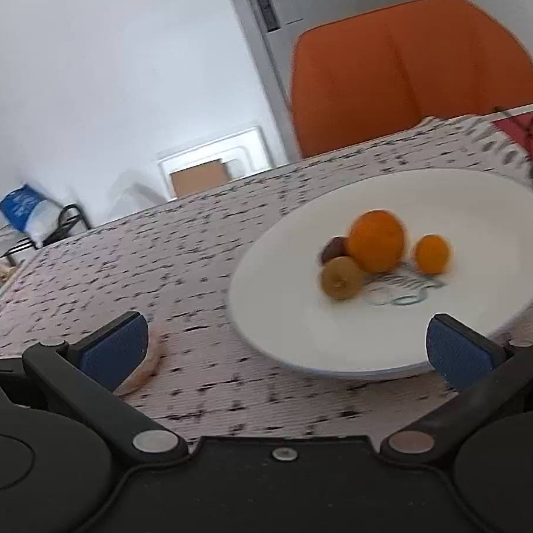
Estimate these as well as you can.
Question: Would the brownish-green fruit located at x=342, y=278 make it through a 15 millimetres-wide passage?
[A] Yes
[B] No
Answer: [B] No

